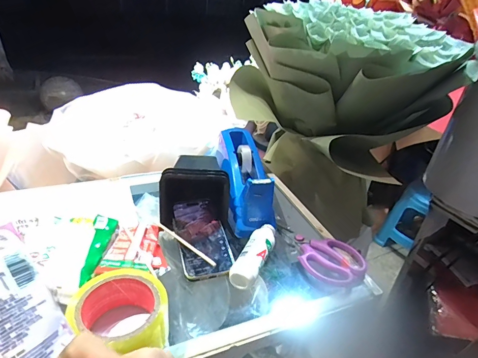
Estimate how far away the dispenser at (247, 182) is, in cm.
61.1
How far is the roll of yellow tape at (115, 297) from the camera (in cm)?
37.7
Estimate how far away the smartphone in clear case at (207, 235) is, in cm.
51.1
